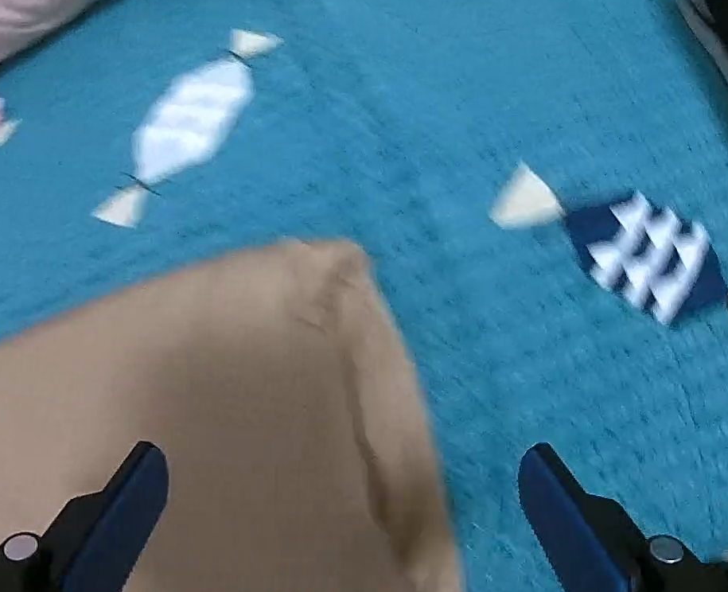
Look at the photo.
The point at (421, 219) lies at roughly 256 millimetres from the camera.
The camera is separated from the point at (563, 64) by 270 millimetres.
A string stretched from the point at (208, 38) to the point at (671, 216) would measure 328 millimetres.
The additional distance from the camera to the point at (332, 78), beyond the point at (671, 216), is 54 millimetres.
